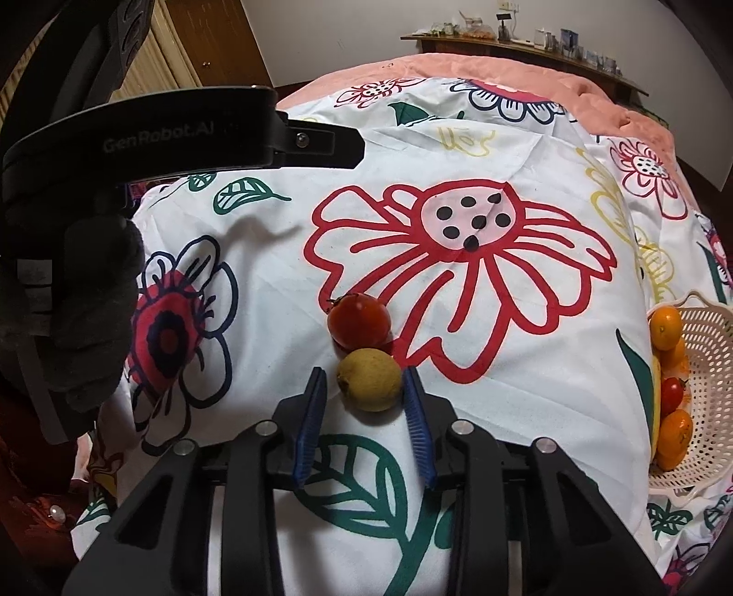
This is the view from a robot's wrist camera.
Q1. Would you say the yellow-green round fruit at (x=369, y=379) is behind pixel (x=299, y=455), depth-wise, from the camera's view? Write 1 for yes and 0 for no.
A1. 1

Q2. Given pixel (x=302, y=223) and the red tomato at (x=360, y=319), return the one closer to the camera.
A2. Should be the red tomato at (x=360, y=319).

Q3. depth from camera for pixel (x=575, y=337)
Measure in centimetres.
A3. Maybe 10.6 centimetres.

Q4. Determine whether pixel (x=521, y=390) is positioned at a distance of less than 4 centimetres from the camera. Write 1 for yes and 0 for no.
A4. 0

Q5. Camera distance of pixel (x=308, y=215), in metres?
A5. 0.192 metres or so.

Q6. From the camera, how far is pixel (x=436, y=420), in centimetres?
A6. 8.4 centimetres.

